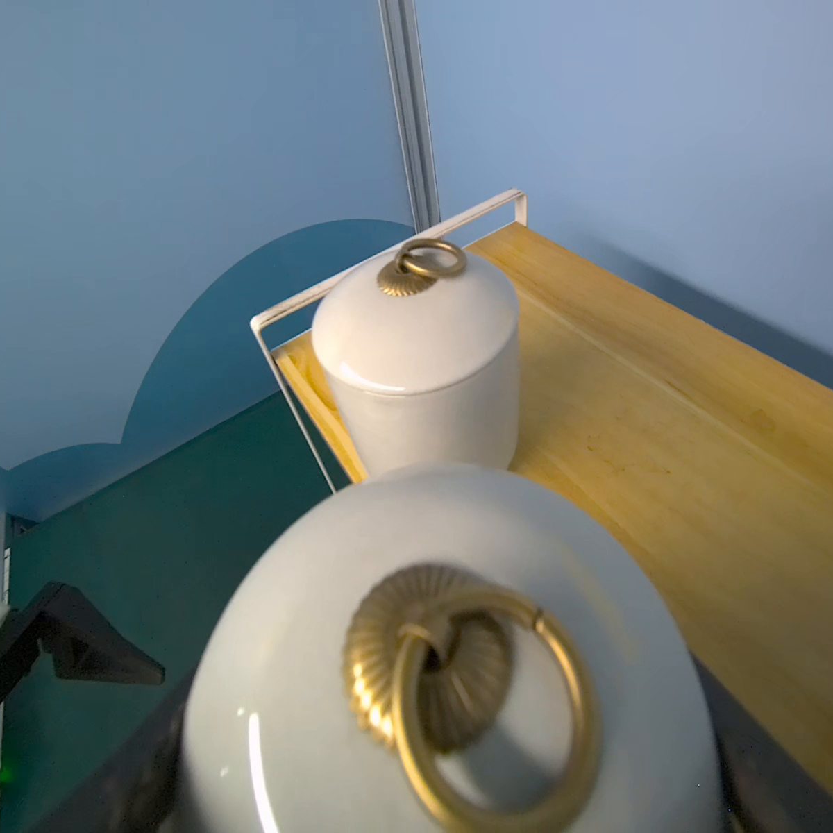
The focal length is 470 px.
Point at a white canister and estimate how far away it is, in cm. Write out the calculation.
Location: (416, 348)
Edges: (319, 362), (518, 350)
Apparent size = √((518 − 319)² + (362 − 350)²) = 199 px
Real size ≈ 6.6 cm
Depth = focal length × real size / apparent size = 470 × 6.6 / 199 = 15.6 cm
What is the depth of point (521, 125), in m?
0.502
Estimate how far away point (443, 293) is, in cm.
15.1
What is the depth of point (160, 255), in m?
0.564
